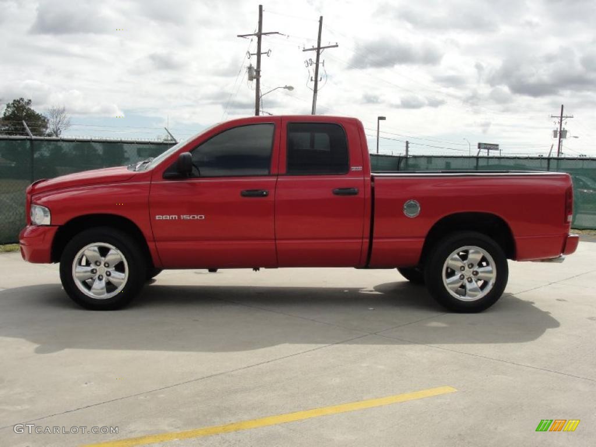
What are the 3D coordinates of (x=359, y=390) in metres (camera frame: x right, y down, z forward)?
(0.42, 1.14, 4.28)

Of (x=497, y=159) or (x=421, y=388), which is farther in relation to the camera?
(x=497, y=159)

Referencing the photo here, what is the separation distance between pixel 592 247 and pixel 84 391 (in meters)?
10.9

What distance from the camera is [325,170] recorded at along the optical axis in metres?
6.52

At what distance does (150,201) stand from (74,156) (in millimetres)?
5947

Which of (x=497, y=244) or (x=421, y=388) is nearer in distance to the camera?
(x=421, y=388)

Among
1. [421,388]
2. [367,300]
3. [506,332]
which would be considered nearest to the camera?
[421,388]

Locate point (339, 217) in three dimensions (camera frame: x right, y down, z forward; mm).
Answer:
(419, -62, 6426)

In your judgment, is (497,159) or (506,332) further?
(497,159)

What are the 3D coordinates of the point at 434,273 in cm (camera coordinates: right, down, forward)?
(141, 52, 652)

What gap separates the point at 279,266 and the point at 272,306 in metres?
0.51

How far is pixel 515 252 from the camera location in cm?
668

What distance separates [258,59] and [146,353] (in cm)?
3057

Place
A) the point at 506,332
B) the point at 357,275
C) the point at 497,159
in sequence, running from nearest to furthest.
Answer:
the point at 506,332 → the point at 357,275 → the point at 497,159

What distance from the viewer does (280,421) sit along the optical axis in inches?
148

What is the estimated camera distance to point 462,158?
16.5m

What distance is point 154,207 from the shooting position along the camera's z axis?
20.9 ft

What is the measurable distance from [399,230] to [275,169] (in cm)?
144

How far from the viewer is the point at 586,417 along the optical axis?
3891 mm

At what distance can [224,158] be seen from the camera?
6.51 metres

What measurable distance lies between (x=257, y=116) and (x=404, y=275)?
307 cm

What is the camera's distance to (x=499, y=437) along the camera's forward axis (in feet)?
11.8

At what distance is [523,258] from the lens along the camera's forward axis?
668 cm
